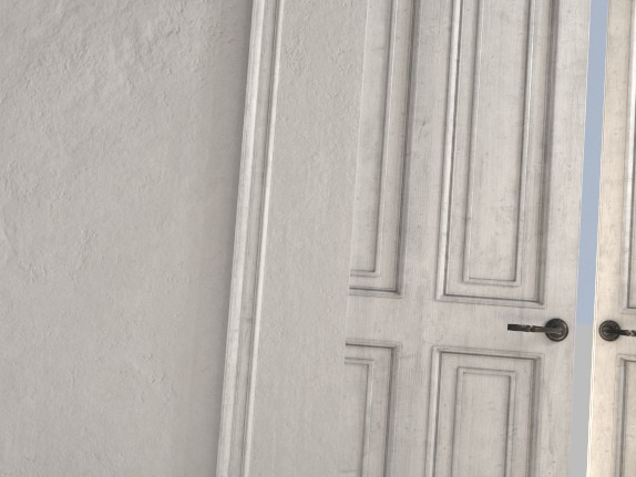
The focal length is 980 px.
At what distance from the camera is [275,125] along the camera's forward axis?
354 centimetres

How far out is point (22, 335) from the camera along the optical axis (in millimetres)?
3630

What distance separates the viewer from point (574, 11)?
344 cm

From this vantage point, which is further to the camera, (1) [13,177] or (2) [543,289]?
(1) [13,177]

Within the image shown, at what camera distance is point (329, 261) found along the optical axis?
349 centimetres

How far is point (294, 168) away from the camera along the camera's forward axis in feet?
11.6

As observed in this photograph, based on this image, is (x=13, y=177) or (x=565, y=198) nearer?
(x=565, y=198)

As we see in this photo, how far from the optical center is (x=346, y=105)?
351 centimetres

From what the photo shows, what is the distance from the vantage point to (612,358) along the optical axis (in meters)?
3.72

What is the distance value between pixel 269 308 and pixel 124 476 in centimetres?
79

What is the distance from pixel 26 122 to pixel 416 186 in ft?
4.84

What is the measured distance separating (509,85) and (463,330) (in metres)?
0.88

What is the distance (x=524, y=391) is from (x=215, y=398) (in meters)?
1.08

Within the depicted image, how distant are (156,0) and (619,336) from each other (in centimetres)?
214

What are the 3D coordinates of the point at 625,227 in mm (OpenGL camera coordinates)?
(1164, 43, -3720)

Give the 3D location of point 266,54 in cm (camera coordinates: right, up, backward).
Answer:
(-19, 67, -355)

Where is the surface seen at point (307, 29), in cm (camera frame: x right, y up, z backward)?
(-4, 76, -354)

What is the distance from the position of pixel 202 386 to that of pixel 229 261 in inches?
17.9

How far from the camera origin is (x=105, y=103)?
3.63 m

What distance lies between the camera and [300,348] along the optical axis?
3486 millimetres
